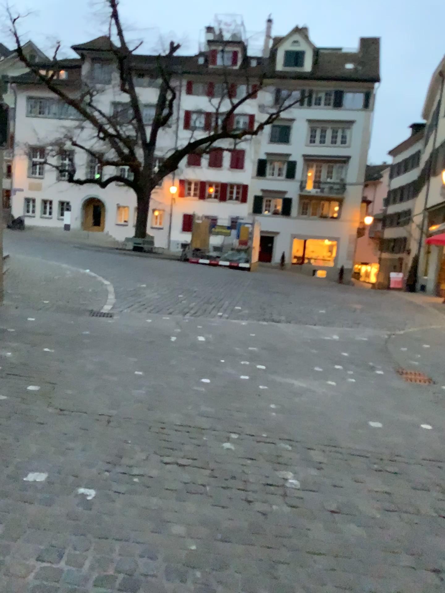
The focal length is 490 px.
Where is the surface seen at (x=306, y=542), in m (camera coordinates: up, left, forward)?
(-1.19, -0.40, 2.30)

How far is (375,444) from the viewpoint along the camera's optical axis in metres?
3.67

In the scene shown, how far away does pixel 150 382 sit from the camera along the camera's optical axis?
4.50m

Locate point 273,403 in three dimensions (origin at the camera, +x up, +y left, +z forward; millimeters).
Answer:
(-1016, -466, 4371)

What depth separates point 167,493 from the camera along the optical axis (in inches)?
101

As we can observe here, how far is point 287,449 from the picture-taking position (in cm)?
338

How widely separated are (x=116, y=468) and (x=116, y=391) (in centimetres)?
137

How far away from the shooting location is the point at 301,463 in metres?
3.18

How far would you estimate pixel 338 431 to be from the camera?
3.87 meters

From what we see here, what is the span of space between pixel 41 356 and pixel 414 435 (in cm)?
350

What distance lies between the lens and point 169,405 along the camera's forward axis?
3.96 metres

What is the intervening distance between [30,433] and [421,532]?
236 centimetres

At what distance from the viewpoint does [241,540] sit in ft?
7.40

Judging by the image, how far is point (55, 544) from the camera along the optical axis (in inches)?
80.8

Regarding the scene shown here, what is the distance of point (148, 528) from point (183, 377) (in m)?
2.52

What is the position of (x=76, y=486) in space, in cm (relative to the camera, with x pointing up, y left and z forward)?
(-102, 76, 254)
